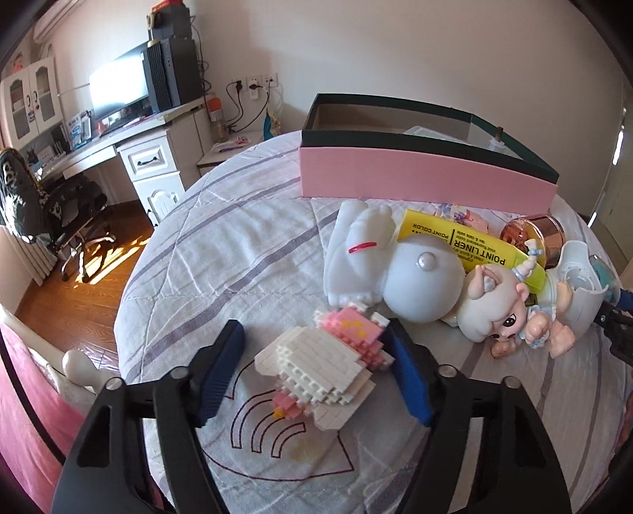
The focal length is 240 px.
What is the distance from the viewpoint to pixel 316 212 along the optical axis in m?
0.184

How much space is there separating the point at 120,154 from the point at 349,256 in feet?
3.919

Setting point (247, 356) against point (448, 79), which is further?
point (448, 79)

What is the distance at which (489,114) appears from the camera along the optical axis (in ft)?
3.395

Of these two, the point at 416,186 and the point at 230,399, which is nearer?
the point at 230,399

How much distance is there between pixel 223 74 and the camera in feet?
3.255

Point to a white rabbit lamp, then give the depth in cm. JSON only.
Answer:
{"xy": [380, 265], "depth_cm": 10.0}

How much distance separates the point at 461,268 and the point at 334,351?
0.064 m

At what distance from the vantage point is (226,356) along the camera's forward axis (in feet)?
0.289

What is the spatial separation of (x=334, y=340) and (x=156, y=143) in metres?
1.054

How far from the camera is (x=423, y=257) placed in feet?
0.299

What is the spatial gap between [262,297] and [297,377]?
0.058 meters

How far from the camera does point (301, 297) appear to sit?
0.426 ft

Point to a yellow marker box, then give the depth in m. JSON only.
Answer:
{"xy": [467, 245], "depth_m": 0.117}

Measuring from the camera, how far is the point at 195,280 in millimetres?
140

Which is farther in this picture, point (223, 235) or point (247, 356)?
point (223, 235)

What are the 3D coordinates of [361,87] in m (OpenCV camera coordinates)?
(0.279, -0.937, 1.065)

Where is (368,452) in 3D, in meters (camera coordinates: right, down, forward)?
(0.023, 0.077, 0.073)

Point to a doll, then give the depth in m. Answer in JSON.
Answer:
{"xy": [510, 316], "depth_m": 0.081}

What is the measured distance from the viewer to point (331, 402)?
7.7cm
